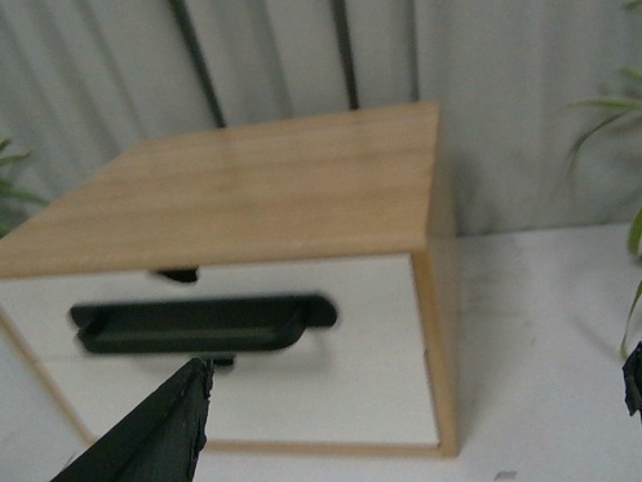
In camera coordinates, the point at (78, 96) has a depth of sixty-four centimetres.
In this image, the depth of the point at (231, 458) is roughly forty-five centimetres.
The z-distance from the camera to the point at (233, 306) is thirty-five centimetres.
The camera sees the point at (295, 213) at a depth of thirty-five centimetres.
The 3D distance between the point at (233, 306) and the point at (426, 239) comes to fourteen centimetres.
The depth of the point at (190, 268) is thirty-five centimetres.
